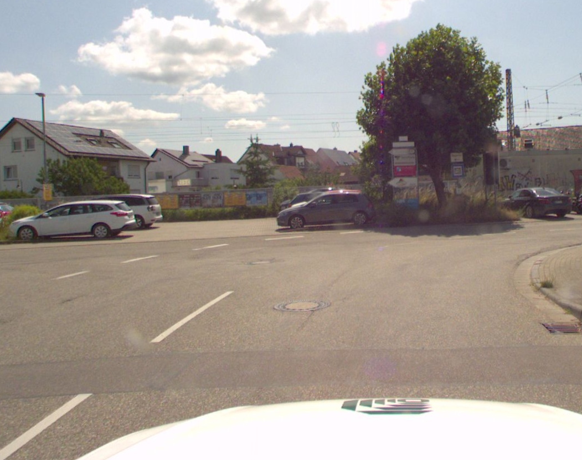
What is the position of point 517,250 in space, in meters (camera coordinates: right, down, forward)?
(5.94, 0.54, 13.30)

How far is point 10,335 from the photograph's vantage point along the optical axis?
7.52m

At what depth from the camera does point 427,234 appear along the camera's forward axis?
19284 mm

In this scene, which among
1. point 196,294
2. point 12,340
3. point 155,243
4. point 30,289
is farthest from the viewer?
point 155,243

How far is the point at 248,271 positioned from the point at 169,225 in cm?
1850

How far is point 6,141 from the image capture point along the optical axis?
5941 cm

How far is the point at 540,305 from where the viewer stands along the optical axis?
275 inches

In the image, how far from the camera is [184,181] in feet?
253

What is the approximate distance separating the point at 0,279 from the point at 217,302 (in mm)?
7476

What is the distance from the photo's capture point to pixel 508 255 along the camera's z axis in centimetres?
1239

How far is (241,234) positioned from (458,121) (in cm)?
1020

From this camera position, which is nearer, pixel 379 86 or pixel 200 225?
pixel 379 86

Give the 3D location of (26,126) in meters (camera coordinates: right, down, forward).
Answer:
(-25.66, -10.41, 58.01)

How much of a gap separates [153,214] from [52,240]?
5.75 m

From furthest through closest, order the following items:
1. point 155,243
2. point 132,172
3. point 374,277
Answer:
point 132,172 → point 155,243 → point 374,277

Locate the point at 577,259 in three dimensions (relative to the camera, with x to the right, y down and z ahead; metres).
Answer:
(6.07, 0.64, 10.57)

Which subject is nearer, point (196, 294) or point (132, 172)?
point (196, 294)

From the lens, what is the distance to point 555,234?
1710 centimetres

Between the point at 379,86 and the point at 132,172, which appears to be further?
the point at 132,172

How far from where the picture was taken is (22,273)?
14376 mm

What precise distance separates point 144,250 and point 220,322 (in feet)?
40.0

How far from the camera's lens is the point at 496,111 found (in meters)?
22.4

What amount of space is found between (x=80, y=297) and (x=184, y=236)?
12176 mm
